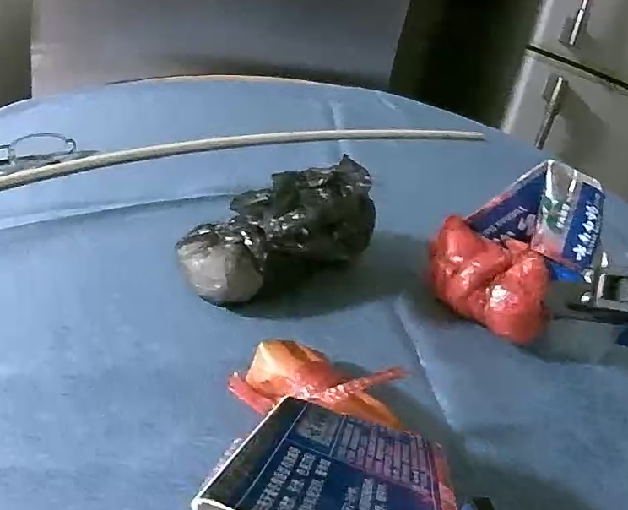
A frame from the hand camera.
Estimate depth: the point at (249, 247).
About 25.5 cm
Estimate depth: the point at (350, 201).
About 26.6 cm
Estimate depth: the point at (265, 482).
About 9.3 cm
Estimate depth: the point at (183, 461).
About 18.3 cm
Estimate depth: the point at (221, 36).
About 73.1 cm
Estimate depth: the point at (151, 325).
About 24.6 cm
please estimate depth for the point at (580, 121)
About 85.8 cm
